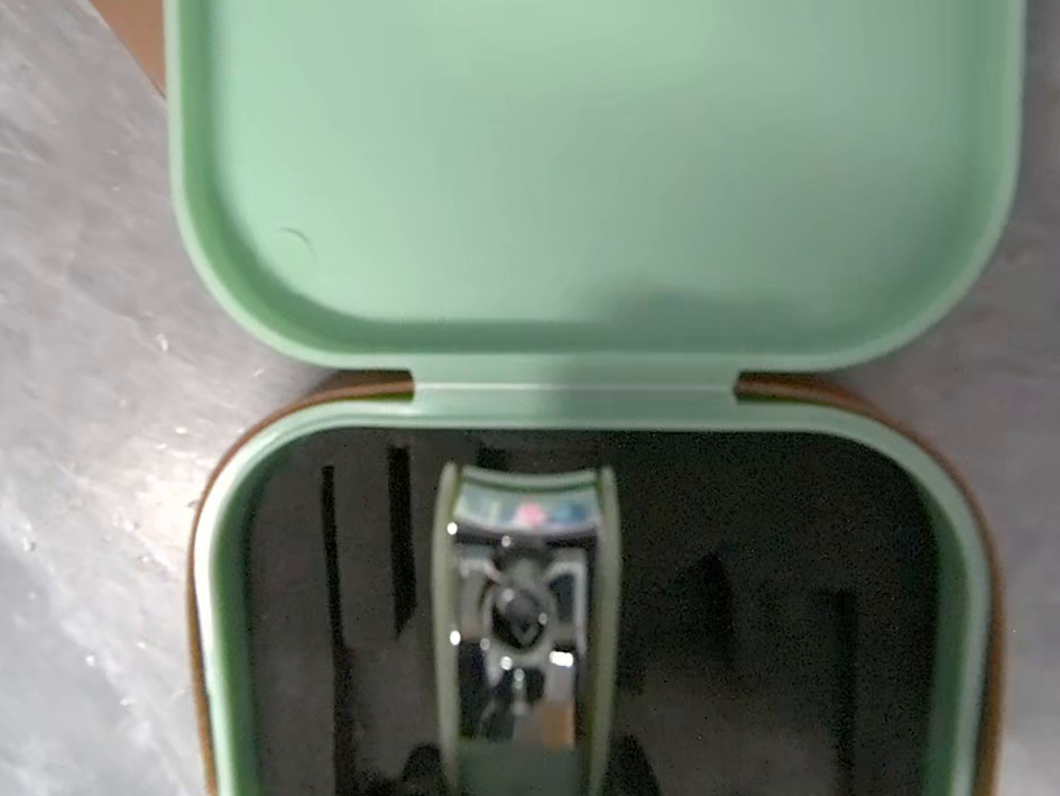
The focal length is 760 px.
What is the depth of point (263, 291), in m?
0.11
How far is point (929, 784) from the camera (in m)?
0.11
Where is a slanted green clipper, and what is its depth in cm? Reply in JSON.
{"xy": [524, 533], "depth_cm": 7.7}
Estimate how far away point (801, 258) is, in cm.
10.6
